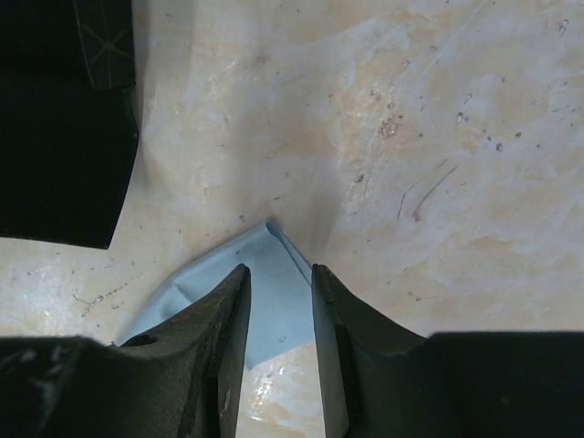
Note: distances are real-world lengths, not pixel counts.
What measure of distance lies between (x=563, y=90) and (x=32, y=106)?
0.186 metres

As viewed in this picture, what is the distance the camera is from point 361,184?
0.469 feet

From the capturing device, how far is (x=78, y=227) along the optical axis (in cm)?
11.8

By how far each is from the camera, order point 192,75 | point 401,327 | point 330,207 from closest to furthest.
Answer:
point 401,327, point 192,75, point 330,207

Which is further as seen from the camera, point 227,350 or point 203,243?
point 203,243

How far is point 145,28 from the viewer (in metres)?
0.117

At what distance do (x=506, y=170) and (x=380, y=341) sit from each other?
0.107 m

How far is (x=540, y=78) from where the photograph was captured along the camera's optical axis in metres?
0.126

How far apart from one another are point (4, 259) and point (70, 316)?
0.125 ft

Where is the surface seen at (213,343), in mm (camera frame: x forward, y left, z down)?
(77, 17, 26)

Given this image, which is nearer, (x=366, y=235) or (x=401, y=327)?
(x=401, y=327)

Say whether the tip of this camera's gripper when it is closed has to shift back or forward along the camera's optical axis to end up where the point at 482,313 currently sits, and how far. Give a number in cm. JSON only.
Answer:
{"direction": "forward", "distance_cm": 2.5}

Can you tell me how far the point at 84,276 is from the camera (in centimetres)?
16.0

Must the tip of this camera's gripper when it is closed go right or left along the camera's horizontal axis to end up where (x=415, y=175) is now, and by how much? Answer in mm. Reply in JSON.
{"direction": "right", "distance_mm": 53}

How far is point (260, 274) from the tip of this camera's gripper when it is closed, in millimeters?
16

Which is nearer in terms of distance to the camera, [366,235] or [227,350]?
[227,350]

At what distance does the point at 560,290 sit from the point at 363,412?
6.15 inches

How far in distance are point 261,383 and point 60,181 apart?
0.140 meters

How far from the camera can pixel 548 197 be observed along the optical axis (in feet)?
0.483

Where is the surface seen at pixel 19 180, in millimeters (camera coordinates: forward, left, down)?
(119, 92, -14)

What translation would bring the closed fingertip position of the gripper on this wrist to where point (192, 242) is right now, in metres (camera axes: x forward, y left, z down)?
(0.004, 0.039, -0.011)

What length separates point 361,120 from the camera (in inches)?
5.20

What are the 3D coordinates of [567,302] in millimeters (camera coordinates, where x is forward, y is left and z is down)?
(173, -134, 39)

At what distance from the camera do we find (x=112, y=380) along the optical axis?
0.038 meters

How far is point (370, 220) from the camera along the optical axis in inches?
5.92

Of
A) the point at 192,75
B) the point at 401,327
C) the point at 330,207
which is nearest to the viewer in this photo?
the point at 401,327

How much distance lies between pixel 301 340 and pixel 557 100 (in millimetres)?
148
